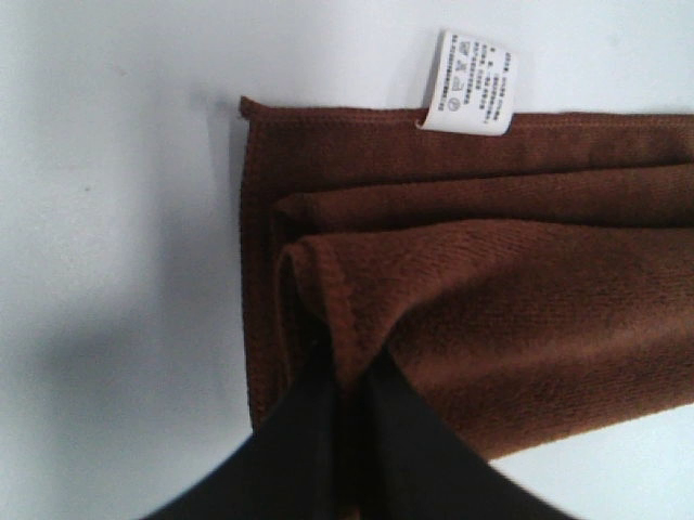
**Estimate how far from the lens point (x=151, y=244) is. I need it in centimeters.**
14.7 centimeters

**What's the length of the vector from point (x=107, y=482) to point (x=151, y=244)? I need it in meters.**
0.067 meters

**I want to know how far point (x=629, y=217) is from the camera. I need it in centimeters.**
19.2 centimeters

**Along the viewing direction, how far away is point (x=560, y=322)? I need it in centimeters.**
14.4 centimeters

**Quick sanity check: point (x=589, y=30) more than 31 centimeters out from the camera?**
No

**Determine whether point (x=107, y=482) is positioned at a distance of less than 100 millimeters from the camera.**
No

